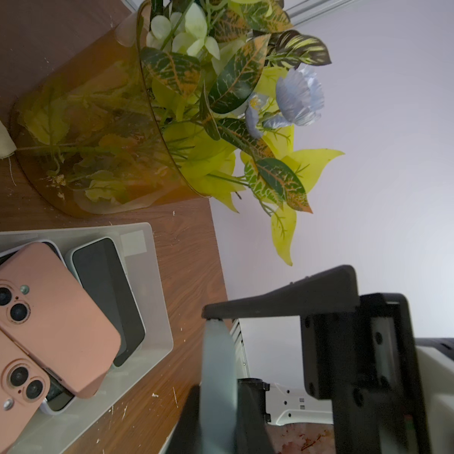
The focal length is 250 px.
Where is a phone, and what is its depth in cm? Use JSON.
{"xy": [32, 298], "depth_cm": 22.5}
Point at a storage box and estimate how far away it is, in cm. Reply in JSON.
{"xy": [50, 434], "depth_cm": 23.9}
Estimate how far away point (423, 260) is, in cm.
61.3
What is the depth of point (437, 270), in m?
0.605
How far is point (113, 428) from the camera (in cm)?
31.3
